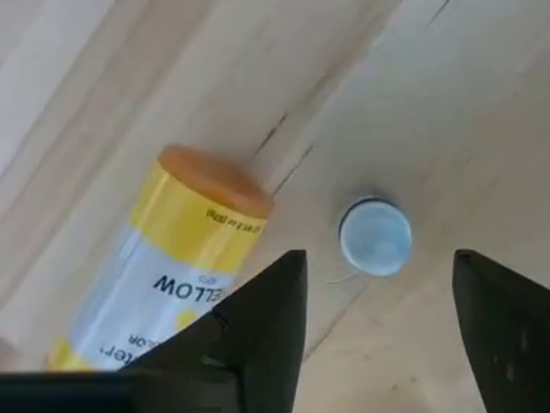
Input: The pale cap at (376, 236) width? In centimetres, please.
Output: around 2.0 cm
Input: Give me the depth of the yellow bottle at (168, 277). In centimetres, please.
Output: around 11.7 cm
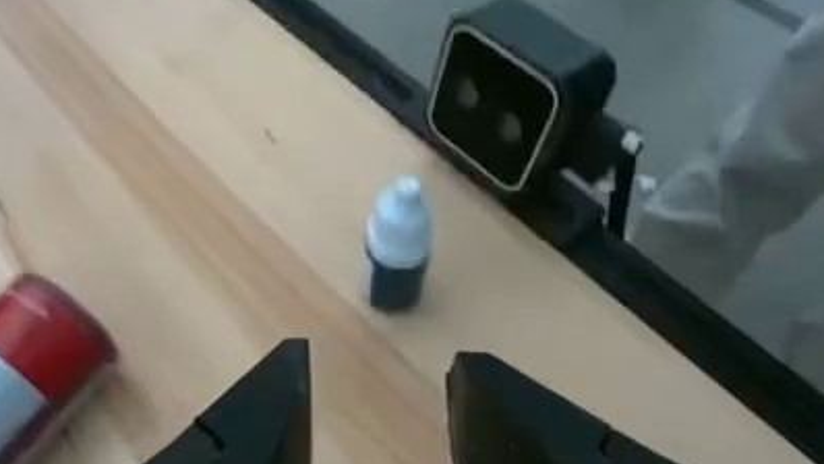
Input: The dark bottle at (396, 249) width? In centimetres, please.
Output: around 1.8 cm
Input: Give me the depth of the dark bottle at (396, 249). In centimetres, please.
Output: around 17.8 cm
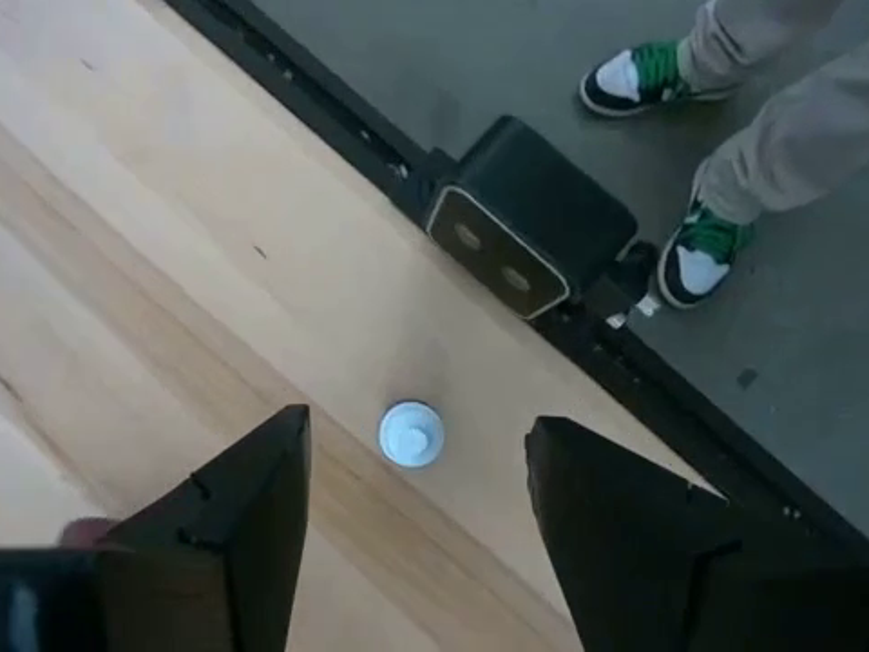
Input: The white cap at (408, 435) width? In centimetres, please.
Output: around 2.1 cm
Input: Give me the depth of the white cap at (408, 435). In centimetres, please.
Output: around 19.0 cm
